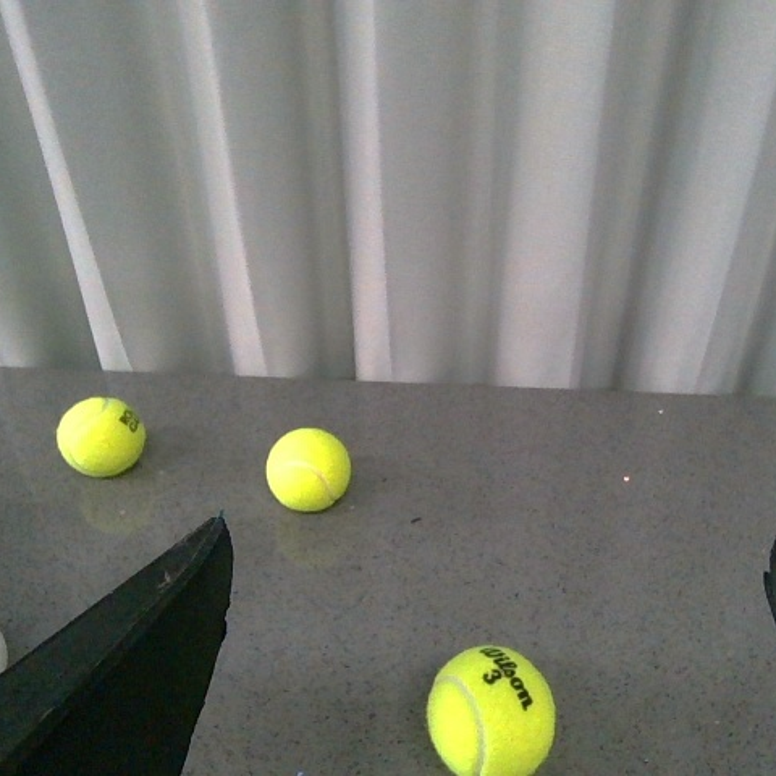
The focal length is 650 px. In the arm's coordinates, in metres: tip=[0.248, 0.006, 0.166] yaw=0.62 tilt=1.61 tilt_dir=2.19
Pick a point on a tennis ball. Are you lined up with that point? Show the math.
Tennis ball: pixel (492, 707)
Going straight down, the gripper lands: below the image
Error right in the image ≈ 0.014 m
Error up in the image ≈ 0.129 m
Image right, in the arm's axes = (cos(yaw), sin(yaw)) = (cos(0.62), sin(0.62)) = (0.814, 0.581)
Image up, in the arm's axes = (-sin(yaw), cos(yaw)) = (-0.581, 0.814)
Move = error right × image right + error up × image up = 0.014 × (0.814, 0.581) + 0.129 × (-0.581, 0.814) = (-0.064, 0.113) m
Goal = tip + move = (0.248, 0.006) + (-0.064, 0.113) = (0.184, 0.119) m
Distance to move = √((-0.064)² + 0.113²) = 0.130 m
Lined up (within 0.02 m)? 0.130 ≥ 0.02, so no
